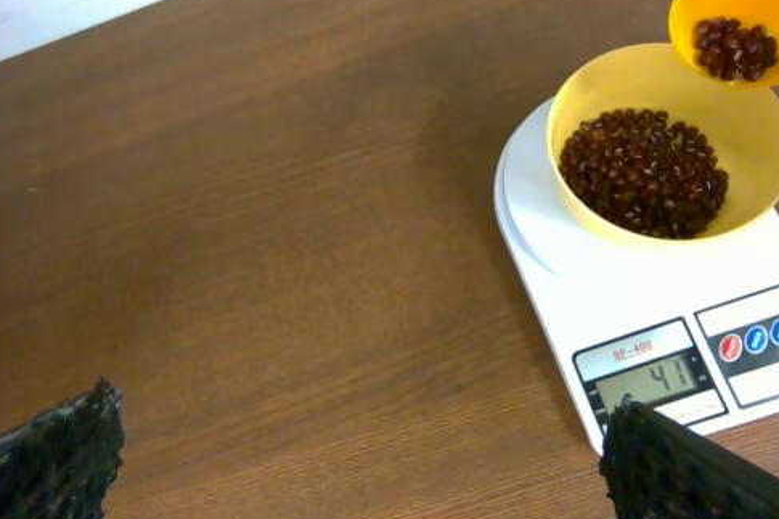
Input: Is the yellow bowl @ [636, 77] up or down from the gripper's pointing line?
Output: Move up.
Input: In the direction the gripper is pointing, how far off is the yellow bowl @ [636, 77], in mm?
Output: 247 mm.
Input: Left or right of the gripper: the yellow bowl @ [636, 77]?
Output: Hmm, right.
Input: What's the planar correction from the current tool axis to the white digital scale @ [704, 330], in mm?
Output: Shift 189 mm right and 103 mm down.
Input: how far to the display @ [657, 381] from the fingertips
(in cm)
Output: The display @ [657, 381] is 25.8 cm away.
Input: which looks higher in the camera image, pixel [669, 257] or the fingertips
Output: Pixel [669, 257] is higher in the camera image.
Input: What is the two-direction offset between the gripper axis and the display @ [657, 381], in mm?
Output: Move 161 mm right and 127 mm down.
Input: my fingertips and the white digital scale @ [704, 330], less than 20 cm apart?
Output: No
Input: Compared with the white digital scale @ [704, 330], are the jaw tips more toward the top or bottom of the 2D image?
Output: The jaw tips are nearer the bottom of the 2D image than the white digital scale @ [704, 330].
